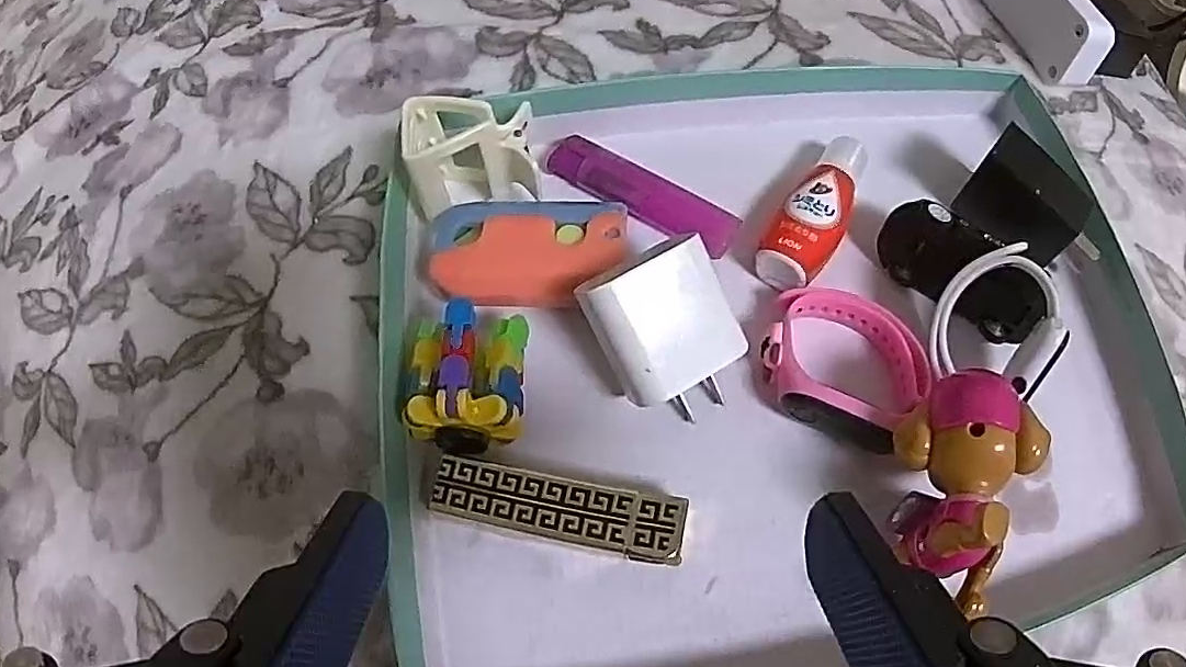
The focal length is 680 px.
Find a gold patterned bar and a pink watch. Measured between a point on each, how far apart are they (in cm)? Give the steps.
Gold patterned bar: pixel (634, 523), depth ≈ 19.7 cm
Pink watch: pixel (811, 400), depth ≈ 21.0 cm
Gap in the image plane ≈ 6.8 cm
Depth gap = 21.0 - 19.7 = 1.3 cm
Straight-line distance = √(gap in the image plane² + depth gap²) = √(6.8² + 1.3²) = 6.9 cm
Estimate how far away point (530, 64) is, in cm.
30.6
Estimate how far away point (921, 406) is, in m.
0.189
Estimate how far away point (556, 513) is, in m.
0.200
